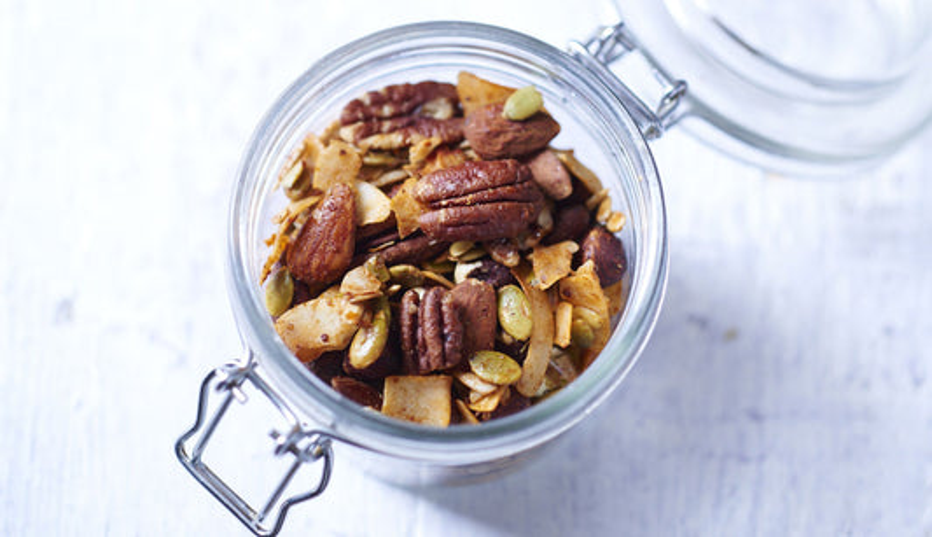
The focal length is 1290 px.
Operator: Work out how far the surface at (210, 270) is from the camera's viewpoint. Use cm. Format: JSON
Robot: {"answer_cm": 36.9}
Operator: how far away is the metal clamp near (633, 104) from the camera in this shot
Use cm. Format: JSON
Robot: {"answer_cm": 31.9}
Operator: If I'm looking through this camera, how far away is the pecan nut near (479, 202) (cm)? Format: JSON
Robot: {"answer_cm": 29.4}
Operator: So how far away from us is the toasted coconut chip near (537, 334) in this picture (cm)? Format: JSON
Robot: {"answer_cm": 29.6}
